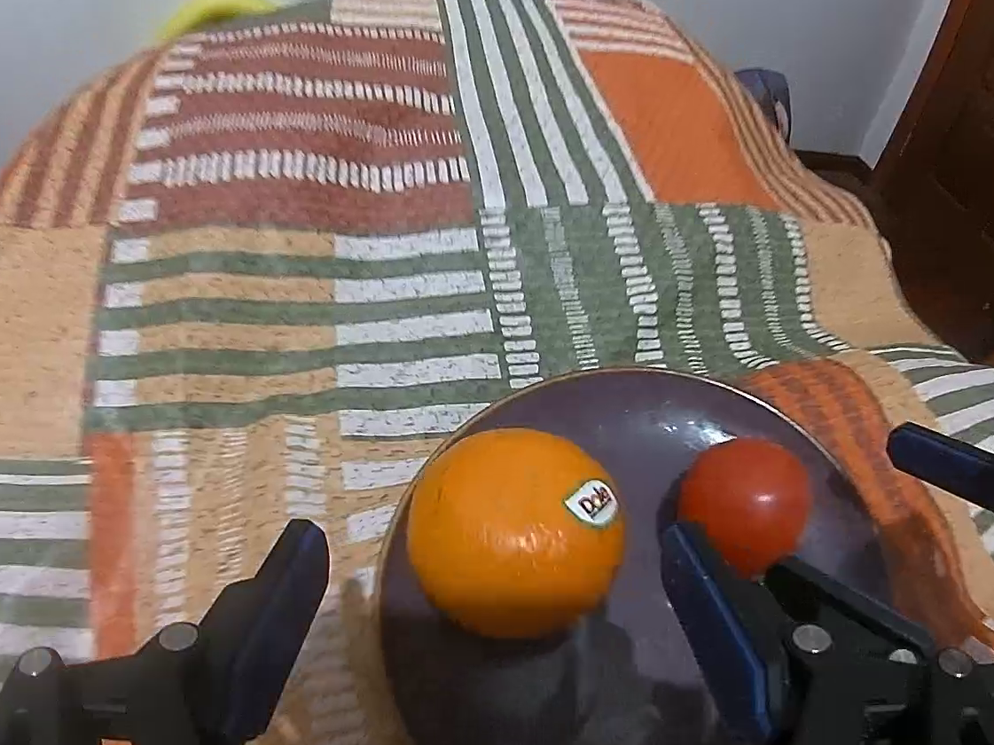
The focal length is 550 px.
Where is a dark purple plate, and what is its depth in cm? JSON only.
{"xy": [586, 743], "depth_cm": 14.9}
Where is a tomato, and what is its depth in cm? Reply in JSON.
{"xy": [749, 491], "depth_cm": 16.1}
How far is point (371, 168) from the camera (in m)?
0.289
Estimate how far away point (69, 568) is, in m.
0.160
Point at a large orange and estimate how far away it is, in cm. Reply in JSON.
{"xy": [512, 519], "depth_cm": 14.5}
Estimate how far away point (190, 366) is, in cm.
21.6
